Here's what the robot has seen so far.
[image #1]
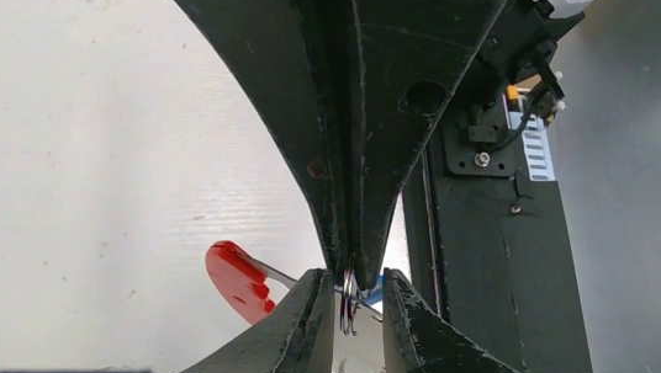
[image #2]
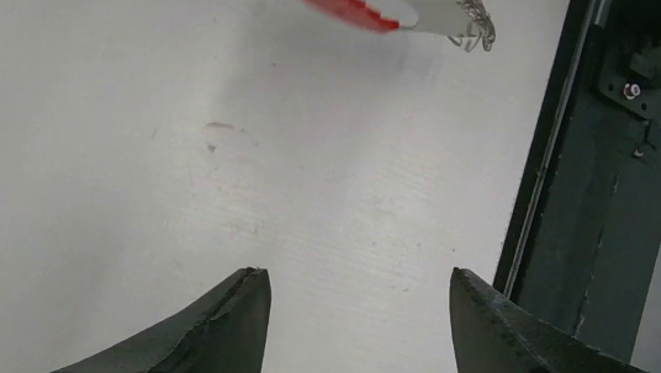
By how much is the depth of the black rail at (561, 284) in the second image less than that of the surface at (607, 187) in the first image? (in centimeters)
8.8cm

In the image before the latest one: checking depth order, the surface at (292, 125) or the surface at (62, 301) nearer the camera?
the surface at (292, 125)

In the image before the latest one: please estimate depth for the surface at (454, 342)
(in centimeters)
8.9cm

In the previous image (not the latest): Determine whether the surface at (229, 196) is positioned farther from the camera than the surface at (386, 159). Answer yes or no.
yes

